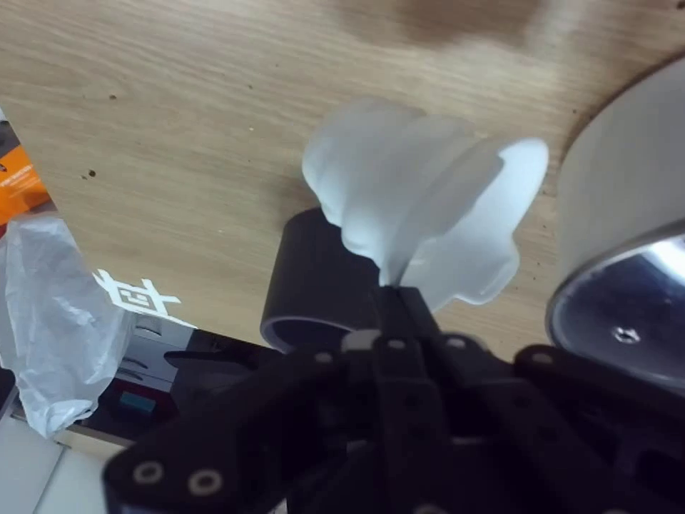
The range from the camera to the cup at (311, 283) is 319mm.
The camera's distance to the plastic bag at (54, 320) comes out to 693mm.
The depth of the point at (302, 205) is 352mm.
